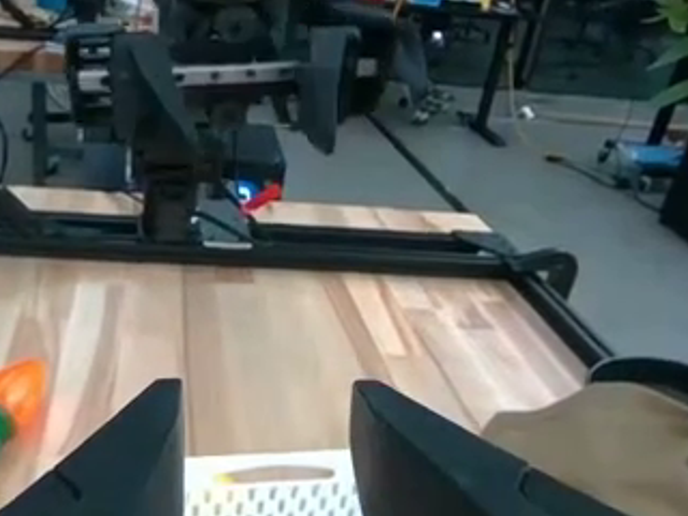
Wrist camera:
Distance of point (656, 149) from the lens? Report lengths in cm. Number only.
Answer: 460.6
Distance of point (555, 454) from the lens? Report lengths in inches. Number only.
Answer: 16.0
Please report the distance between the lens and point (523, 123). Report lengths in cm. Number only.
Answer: 545.4
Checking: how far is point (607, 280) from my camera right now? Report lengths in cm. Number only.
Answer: 311.8
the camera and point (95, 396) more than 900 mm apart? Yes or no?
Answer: No
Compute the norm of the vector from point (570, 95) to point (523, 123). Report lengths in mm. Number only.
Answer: 419
